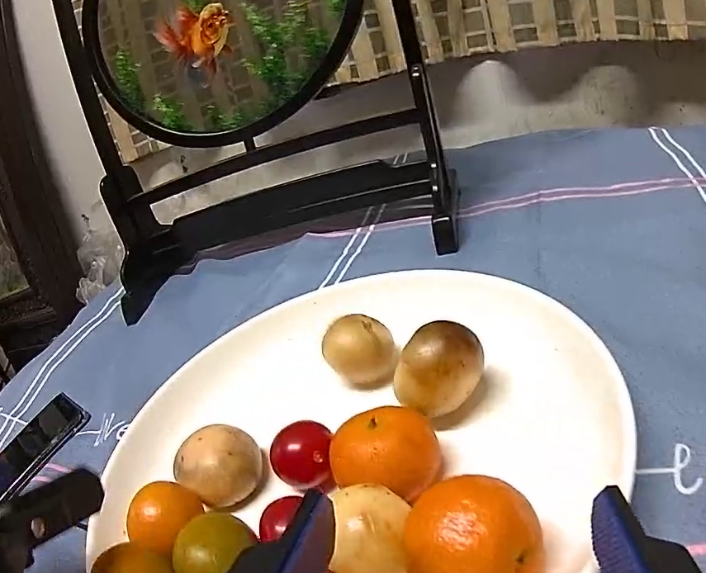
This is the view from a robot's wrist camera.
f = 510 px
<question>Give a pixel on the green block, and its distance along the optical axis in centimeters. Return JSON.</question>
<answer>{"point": null, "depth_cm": null}</answer>
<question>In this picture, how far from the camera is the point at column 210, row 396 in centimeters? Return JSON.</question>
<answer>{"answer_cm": 29.2}</answer>
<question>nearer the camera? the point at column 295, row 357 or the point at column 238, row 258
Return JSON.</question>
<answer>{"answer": "point at column 295, row 357"}</answer>
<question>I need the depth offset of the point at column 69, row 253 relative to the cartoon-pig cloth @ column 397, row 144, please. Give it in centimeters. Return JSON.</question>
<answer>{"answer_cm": null}</answer>
